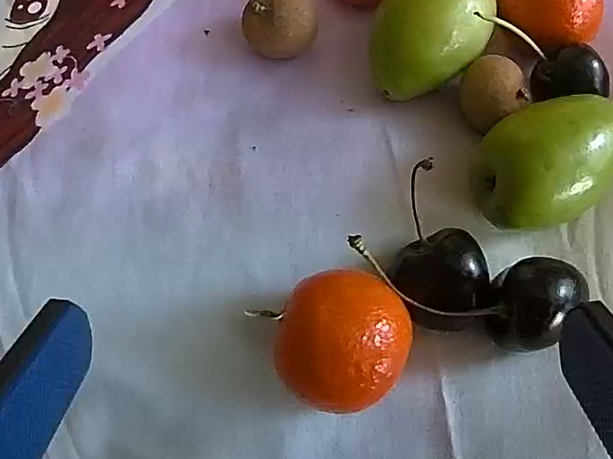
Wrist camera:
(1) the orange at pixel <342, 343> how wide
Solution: Roughly 3.2cm
